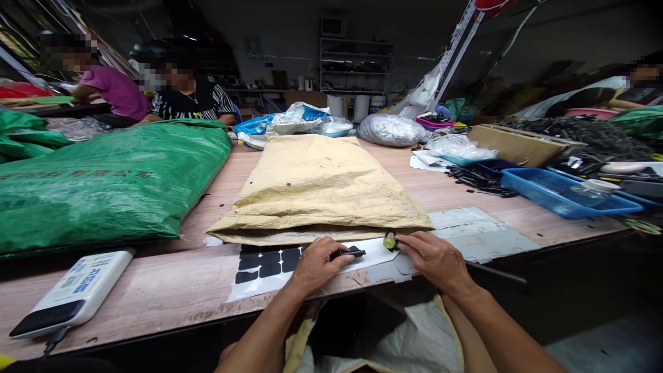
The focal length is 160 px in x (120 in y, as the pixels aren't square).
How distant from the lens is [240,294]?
0.28m

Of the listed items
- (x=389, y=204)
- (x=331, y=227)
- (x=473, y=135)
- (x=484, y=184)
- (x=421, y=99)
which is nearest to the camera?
(x=331, y=227)

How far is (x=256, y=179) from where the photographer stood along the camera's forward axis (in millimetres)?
499

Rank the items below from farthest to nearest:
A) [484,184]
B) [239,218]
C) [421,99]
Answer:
[421,99] → [484,184] → [239,218]

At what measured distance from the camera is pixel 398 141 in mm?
903

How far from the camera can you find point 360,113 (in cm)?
370.4

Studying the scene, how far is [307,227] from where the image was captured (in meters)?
0.40

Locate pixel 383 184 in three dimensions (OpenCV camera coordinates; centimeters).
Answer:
(15.3, -0.2, 49.3)

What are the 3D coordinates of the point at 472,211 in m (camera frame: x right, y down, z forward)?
(0.424, 0.105, 0.492)

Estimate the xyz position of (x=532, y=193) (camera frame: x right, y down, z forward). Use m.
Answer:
(0.681, 0.034, 0.551)

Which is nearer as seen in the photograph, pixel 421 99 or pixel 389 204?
pixel 389 204

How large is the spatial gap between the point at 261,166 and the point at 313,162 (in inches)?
7.21

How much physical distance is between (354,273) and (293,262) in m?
0.13

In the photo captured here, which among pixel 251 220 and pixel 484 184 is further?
pixel 484 184

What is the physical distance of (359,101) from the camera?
360.9 cm

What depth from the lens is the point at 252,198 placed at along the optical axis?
0.45m

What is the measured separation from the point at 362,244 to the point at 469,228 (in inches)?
11.88

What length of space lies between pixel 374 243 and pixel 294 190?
0.935 ft

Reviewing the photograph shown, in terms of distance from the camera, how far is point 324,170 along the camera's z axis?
20.52 inches

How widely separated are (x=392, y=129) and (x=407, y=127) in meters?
0.08

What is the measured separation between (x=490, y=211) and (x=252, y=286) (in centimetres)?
68.3

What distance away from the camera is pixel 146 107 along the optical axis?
1.62 metres

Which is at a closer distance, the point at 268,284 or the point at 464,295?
the point at 464,295
